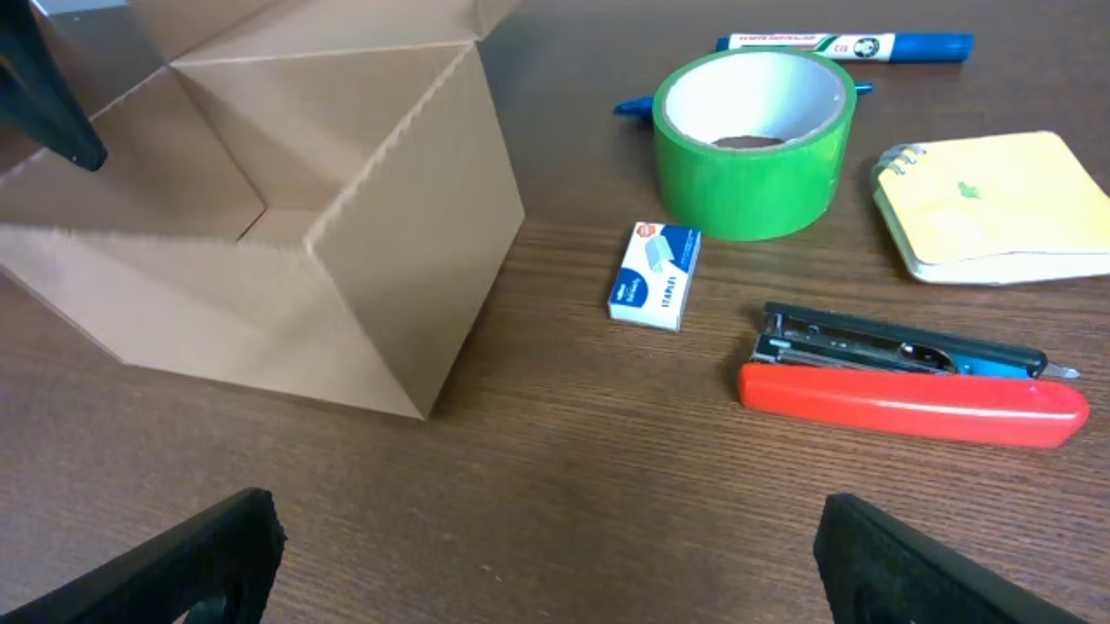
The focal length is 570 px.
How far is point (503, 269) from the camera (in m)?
0.298
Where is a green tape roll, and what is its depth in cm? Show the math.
Position in the image: (750, 193)
Edges: (656, 145), (845, 145)
Size in the image = 845 - 656 = 189 px
Physical size ≈ 8.3 cm
Distance from the camera = focal length × physical size / size in the image = 570 × 8.3 / 189 = 25.0 cm
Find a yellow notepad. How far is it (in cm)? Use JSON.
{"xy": [992, 201], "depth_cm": 23.7}
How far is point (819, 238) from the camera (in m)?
0.264
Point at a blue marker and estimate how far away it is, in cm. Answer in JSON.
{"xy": [892, 45], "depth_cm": 32.4}
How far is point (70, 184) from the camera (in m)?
0.268
